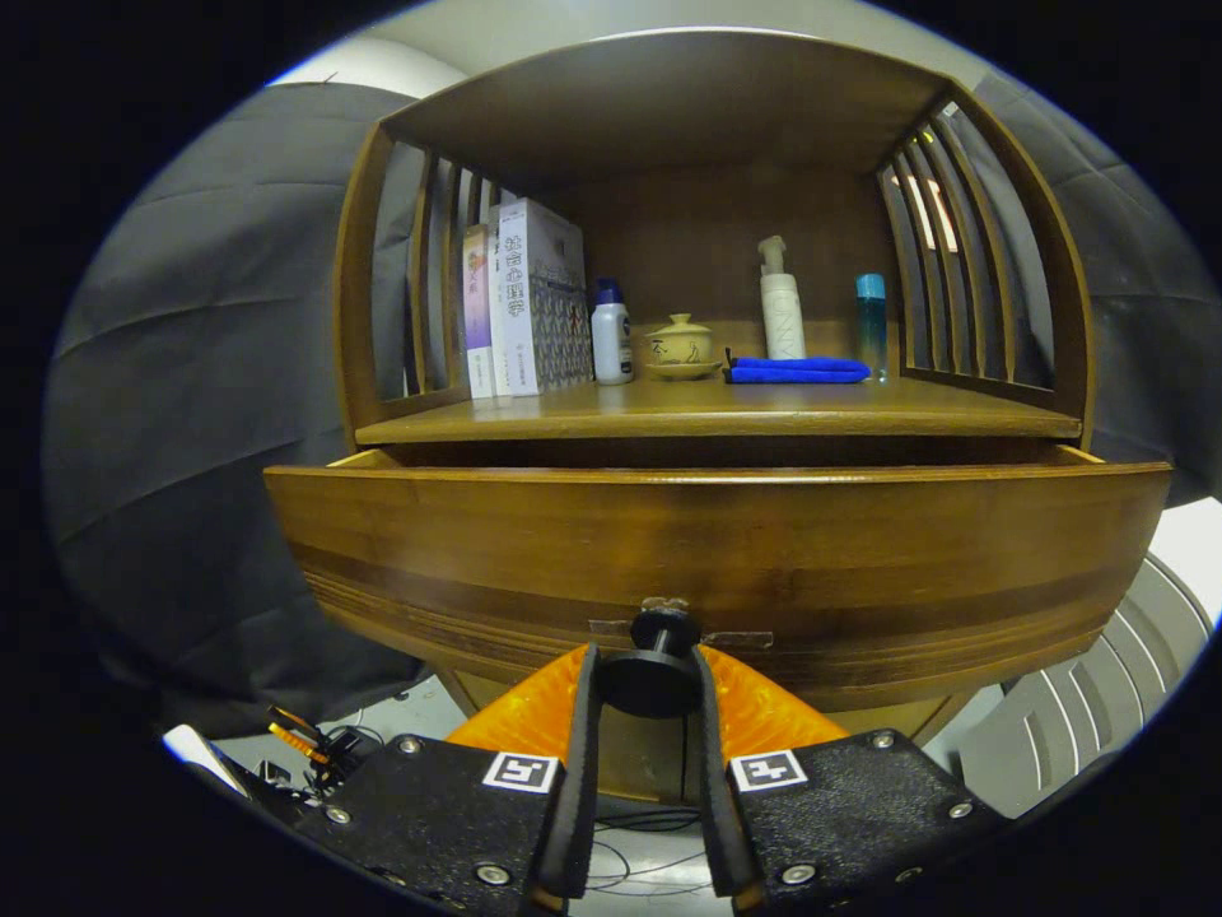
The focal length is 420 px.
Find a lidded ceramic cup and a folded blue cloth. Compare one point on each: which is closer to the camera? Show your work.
Lidded ceramic cup: pixel (680, 347), depth: about 42.6 cm
Folded blue cloth: pixel (798, 371), depth: about 36.6 cm
Comparison: 36.6 < 42.6
Answer: folded blue cloth
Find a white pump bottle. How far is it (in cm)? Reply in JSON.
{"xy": [780, 306], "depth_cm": 42.5}
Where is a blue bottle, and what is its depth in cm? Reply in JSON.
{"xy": [871, 322], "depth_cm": 39.9}
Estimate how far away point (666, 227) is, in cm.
49.4
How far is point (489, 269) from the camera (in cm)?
38.6
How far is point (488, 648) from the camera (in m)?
0.189
